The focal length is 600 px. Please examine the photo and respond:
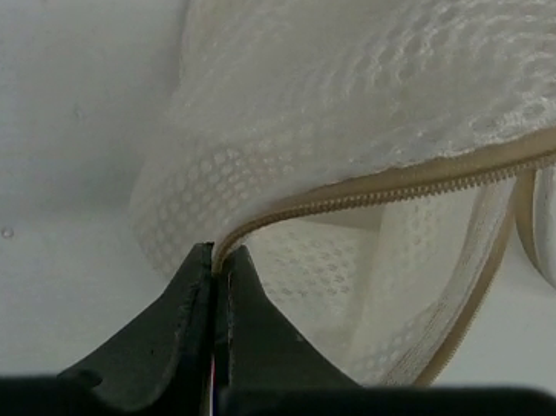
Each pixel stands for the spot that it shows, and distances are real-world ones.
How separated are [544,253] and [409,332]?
0.273ft

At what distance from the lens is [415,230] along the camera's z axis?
0.723ft

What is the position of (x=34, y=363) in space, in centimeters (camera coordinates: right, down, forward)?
(-8.9, 5.6, 22.0)

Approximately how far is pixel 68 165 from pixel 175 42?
54mm

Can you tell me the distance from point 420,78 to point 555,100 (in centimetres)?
2.8

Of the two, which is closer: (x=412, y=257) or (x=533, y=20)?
(x=533, y=20)

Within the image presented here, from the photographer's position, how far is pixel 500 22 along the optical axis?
0.13 meters

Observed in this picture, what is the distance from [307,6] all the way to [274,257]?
0.08 metres

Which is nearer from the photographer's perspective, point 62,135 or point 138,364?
point 138,364

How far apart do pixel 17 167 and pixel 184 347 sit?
5.13 inches

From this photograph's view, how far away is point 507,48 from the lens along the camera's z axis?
127 millimetres

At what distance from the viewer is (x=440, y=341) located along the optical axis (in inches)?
9.54

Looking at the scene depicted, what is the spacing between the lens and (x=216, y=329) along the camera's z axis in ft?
0.31

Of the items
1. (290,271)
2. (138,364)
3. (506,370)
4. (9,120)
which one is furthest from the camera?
(506,370)

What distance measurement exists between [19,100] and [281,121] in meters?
0.09

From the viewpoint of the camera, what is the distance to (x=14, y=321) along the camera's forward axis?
211 millimetres

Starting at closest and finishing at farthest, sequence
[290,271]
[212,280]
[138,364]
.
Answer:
[138,364], [212,280], [290,271]

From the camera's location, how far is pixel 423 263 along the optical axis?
226 millimetres

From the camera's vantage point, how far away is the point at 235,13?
17.9 cm

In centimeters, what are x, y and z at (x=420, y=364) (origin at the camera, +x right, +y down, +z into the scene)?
(5.5, 6.0, 23.9)

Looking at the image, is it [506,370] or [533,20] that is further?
[506,370]

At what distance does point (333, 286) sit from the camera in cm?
21.3

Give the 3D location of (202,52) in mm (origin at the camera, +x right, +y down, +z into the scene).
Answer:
(-23, -48, 181)
